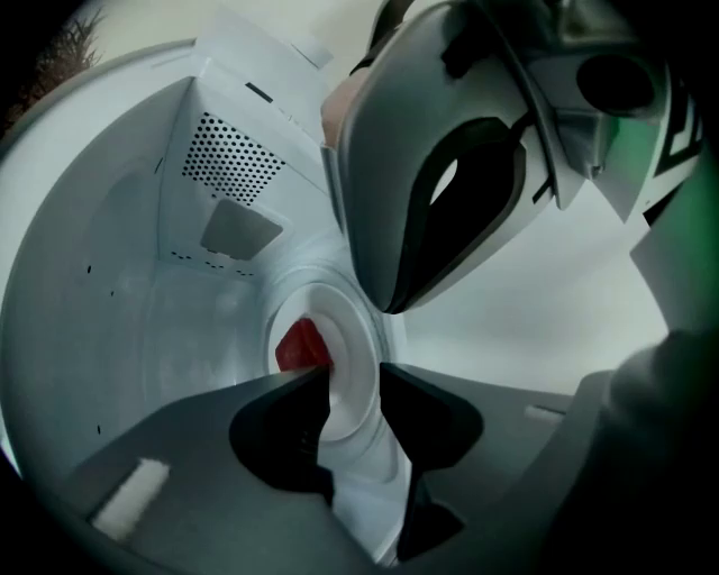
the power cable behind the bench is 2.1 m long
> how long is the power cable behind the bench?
the power cable behind the bench is 2.1 m long.
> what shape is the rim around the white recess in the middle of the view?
rounded, like an oval
> Depth-wise, which is further back, the spot at pixel column 202, row 256 or the spot at column 230, row 163?
The spot at pixel column 202, row 256
> is the camera less than 2 inches away from the spot at pixel column 245, row 203
Reply YES or NO.
NO
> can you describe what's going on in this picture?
a wide, fisheye-like view looks past two dark gripper fingers into a pale, curved white space. a small red object sits in a rounded white recess near the middle, and a grey and black piece of equipment hangs in from the upper right.
> is the camera less than 5 inches away from the spot at pixel column 476, row 236
Reply YES or NO.
YES
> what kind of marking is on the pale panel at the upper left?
a grid of small dark dots
